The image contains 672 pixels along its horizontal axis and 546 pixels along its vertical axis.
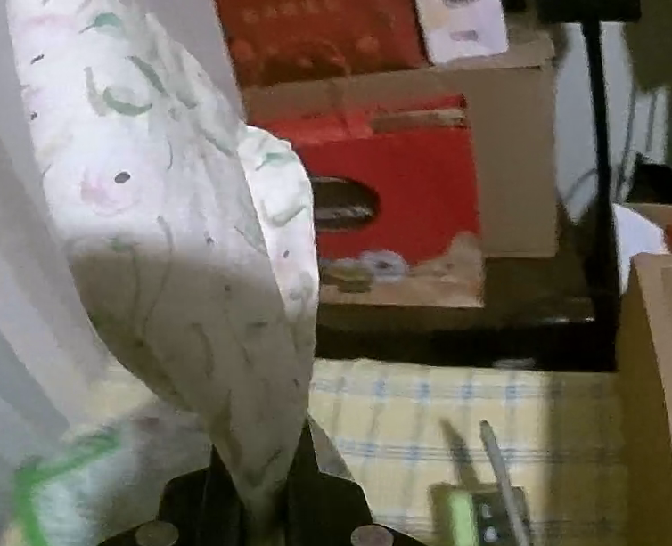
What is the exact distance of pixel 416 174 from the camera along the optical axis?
1.826ft

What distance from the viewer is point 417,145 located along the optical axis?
1.756 feet

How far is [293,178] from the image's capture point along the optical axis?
0.124m

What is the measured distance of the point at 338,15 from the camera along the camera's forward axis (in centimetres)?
56.5

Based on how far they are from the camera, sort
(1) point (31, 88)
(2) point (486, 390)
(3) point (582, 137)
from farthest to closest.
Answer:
(3) point (582, 137)
(2) point (486, 390)
(1) point (31, 88)

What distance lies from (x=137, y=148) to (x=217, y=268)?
0.90 inches

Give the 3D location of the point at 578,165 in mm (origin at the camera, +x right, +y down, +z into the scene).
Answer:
(477, -208, 984)

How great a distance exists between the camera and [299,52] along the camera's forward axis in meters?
0.602

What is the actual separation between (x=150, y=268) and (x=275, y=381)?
1.21 inches

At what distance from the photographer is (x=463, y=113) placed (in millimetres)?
530

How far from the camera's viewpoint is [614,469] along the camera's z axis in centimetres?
27.9

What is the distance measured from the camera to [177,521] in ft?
0.257

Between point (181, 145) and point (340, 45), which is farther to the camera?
point (340, 45)

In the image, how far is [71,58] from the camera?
71 millimetres

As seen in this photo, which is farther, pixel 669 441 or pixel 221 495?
pixel 669 441

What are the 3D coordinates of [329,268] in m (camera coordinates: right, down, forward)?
(-0.008, -0.005, 0.669)

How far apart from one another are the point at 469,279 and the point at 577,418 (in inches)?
12.98

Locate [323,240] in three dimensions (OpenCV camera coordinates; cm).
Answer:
(-1.5, -3.8, 64.3)

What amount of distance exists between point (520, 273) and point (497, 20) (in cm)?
31.2

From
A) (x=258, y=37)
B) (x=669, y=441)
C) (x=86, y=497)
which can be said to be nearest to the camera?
(x=669, y=441)

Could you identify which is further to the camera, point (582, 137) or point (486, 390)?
point (582, 137)

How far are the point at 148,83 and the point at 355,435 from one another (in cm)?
29.7

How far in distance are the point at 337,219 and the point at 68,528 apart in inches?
17.87
